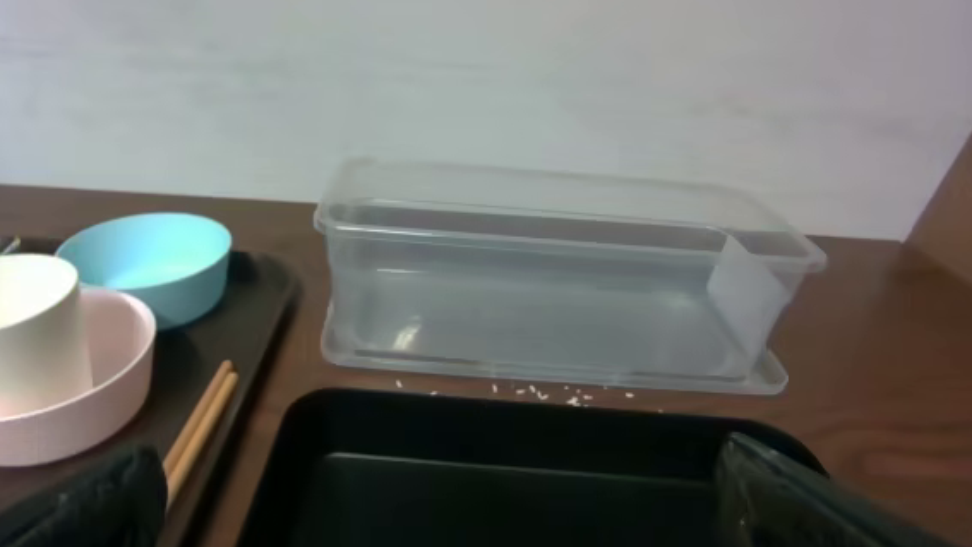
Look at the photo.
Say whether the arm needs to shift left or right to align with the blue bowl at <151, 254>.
Left.
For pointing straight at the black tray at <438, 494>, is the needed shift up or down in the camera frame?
Down.
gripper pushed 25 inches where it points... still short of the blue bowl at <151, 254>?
No.
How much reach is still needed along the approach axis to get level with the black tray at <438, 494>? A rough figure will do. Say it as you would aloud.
Six inches.
